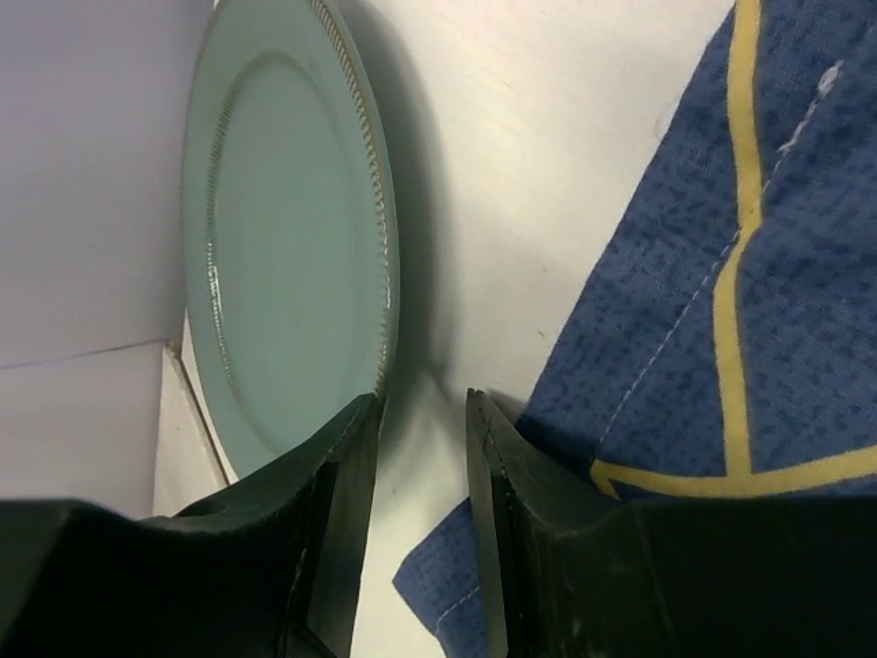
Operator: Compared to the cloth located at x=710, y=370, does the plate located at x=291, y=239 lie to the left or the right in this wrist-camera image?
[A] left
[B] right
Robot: [A]
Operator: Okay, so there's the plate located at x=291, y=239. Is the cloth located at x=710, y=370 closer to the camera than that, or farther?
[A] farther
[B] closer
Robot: [B]
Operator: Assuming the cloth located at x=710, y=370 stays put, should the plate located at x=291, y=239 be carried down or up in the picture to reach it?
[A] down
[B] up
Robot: [A]
